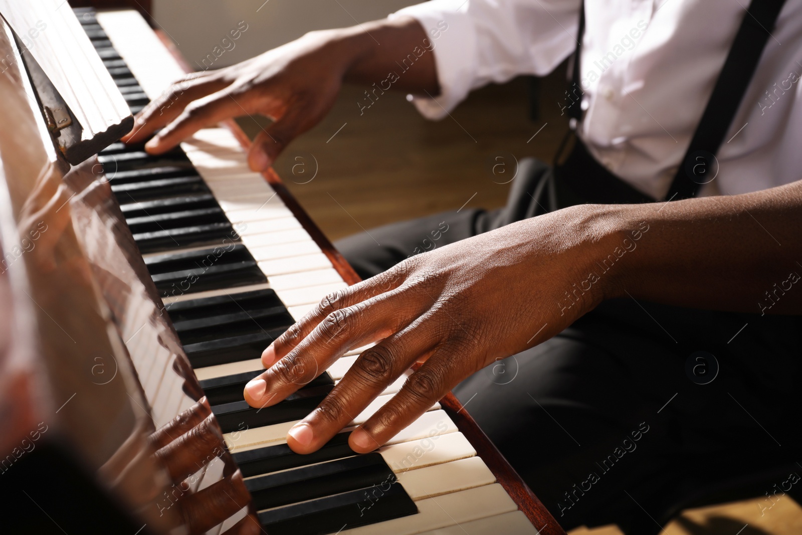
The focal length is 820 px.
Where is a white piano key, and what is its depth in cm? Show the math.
Location: (406, 434)
Opposite edges: (237, 448), (455, 425)
Apparent size = sqrt((455 - 237)**2 + (448 - 425)**2) = 219 px
Actual size ~ 14.1 cm
Depth = focal length * actual size / apparent size = 820 * 14.1 / 219 = 52.8 cm
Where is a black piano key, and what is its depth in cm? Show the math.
Location: (320, 481)
Opposite edges: (251, 493), (391, 469)
Apparent size = sqrt((391 - 251)**2 + (493 - 469)**2) = 142 px
Actual size ~ 8.3 cm
Depth = focal length * actual size / apparent size = 820 * 8.3 / 142 = 47.9 cm
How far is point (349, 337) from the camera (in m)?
0.519
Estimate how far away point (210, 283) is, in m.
0.616
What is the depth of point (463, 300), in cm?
53.3
